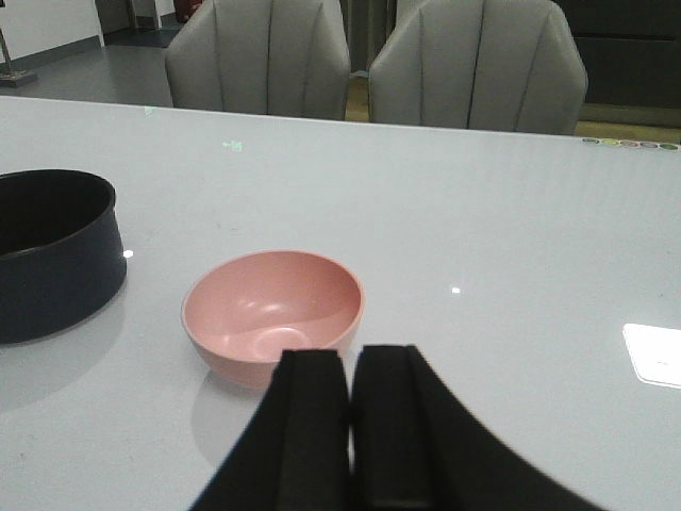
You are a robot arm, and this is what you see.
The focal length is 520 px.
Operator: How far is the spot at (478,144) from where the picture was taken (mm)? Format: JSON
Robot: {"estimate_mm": 809}
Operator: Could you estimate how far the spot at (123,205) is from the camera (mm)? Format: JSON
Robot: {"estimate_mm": 641}
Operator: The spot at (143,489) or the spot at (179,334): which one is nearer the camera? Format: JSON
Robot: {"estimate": "spot at (143,489)"}
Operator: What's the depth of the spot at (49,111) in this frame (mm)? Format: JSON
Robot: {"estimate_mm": 956}
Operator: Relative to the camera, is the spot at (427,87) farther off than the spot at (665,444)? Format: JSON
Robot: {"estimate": true}
